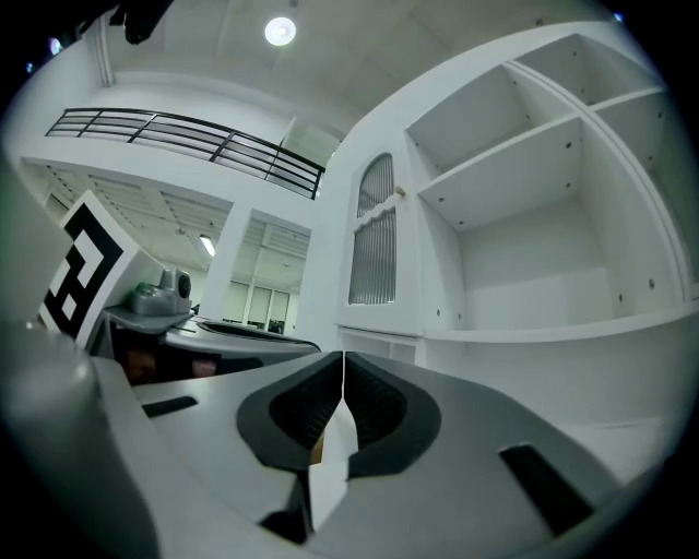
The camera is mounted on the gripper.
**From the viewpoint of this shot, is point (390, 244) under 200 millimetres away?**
no

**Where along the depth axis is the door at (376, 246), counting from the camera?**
438 millimetres

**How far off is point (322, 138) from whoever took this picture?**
2939 millimetres

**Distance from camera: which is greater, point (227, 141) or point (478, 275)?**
point (227, 141)

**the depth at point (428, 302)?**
297 millimetres

